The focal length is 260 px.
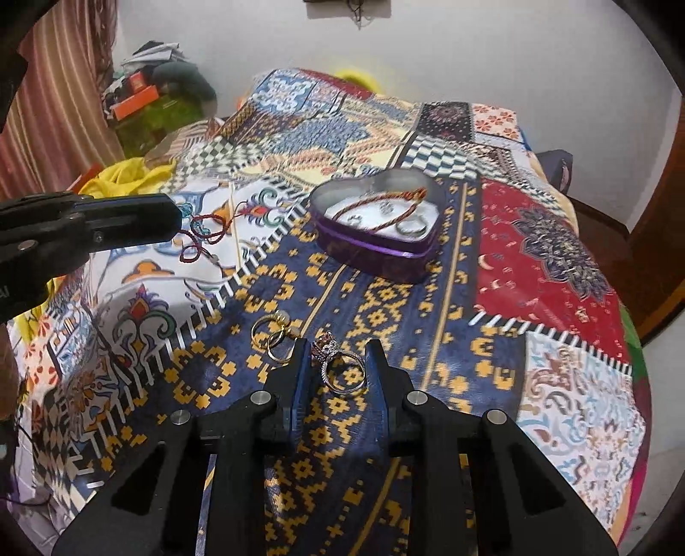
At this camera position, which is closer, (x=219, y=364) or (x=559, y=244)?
(x=219, y=364)

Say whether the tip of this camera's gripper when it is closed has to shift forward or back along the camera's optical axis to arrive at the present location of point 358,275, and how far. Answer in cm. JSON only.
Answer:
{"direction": "forward", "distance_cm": 4.3}

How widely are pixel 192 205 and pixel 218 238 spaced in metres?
0.050

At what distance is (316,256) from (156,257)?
0.404 feet

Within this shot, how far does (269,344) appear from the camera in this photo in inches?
5.65

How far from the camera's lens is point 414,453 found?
0.063 m

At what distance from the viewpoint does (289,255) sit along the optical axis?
0.630 feet

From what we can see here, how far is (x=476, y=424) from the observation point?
64 millimetres

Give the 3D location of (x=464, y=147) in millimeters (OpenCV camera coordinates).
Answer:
(281, -291, 466)

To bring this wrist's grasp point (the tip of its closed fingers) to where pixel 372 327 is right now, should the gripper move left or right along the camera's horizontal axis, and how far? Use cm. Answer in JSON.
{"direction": "right", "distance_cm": 2.0}

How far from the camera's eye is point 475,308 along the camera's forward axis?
0.141m

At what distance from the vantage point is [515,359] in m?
0.111

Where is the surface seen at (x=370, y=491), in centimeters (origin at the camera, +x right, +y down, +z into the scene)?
(1.6, 8.8, 8.5)

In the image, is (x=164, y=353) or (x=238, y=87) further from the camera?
(x=238, y=87)

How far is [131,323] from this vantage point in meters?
0.124

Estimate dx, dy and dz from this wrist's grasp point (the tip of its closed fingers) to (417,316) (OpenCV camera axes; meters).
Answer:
(0.045, -0.018, 0.013)

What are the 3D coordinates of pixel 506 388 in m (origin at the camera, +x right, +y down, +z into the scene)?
(0.085, 0.052, 0.103)

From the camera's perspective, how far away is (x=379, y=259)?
15.7cm

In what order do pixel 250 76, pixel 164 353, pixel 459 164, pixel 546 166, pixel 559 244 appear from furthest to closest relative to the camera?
pixel 250 76 → pixel 546 166 → pixel 459 164 → pixel 559 244 → pixel 164 353

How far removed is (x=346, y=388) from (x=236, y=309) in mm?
86

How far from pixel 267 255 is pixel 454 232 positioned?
0.145 meters

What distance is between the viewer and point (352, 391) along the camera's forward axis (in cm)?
12.2

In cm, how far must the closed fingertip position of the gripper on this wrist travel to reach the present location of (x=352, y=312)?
3.2

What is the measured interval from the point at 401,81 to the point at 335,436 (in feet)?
4.716

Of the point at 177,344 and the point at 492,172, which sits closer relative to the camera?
the point at 177,344

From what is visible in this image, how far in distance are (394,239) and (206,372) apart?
0.426 feet

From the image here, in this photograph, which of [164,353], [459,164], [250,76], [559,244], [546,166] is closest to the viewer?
[164,353]
